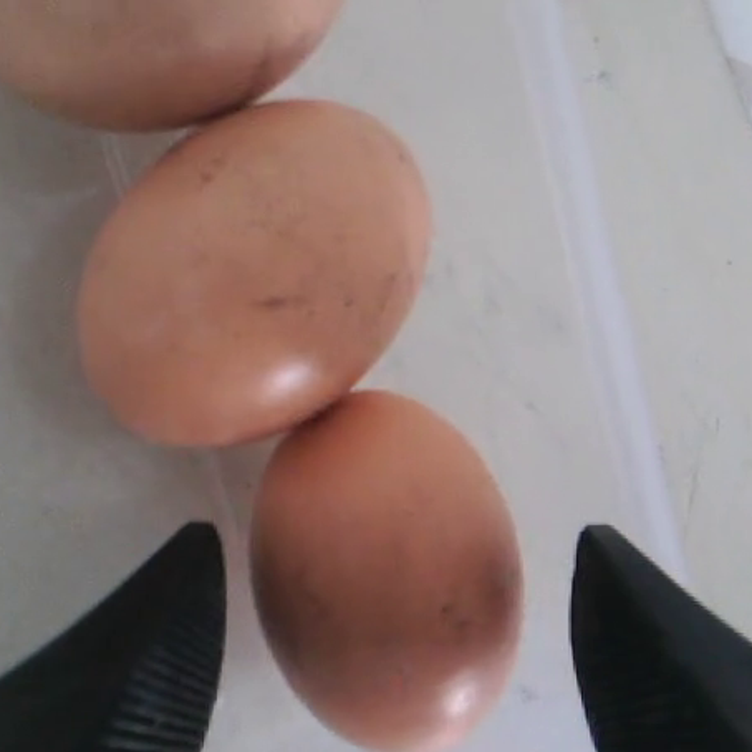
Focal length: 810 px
**Where in the image can you see a smooth orange-brown oval egg?**
385,572

